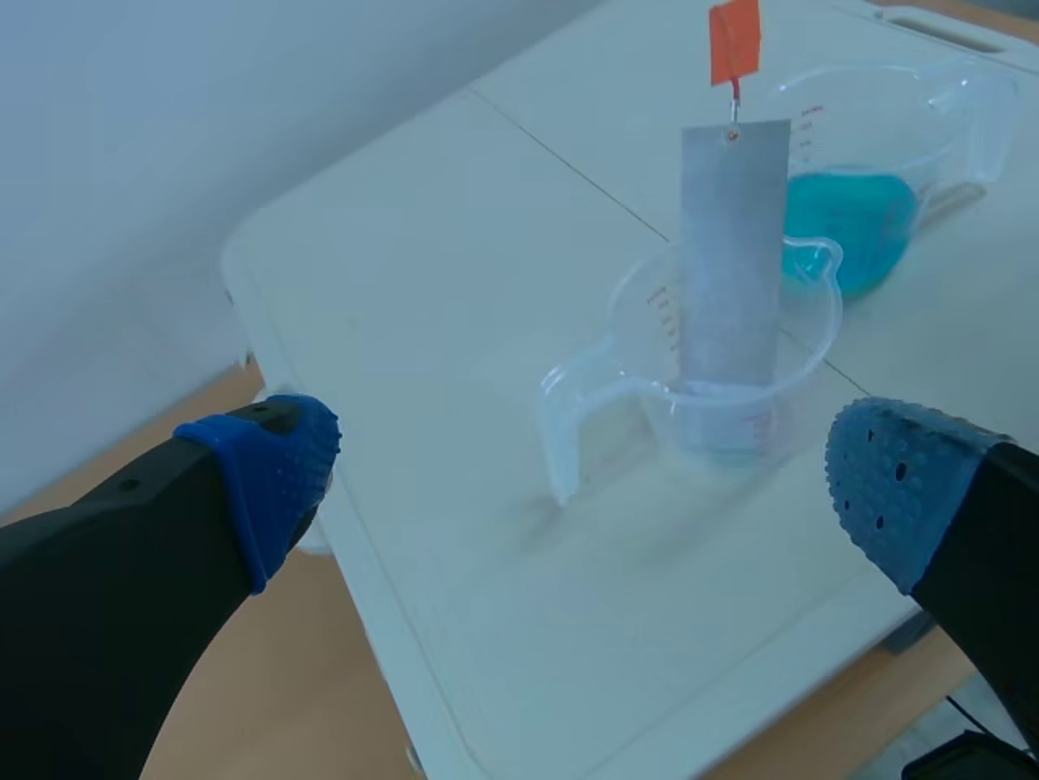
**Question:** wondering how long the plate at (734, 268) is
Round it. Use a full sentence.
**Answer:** The length of the plate at (734, 268) is about 12 centimetres.

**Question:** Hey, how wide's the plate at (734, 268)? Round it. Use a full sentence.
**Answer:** The breadth of the plate at (734, 268) is about 4 centimetres.

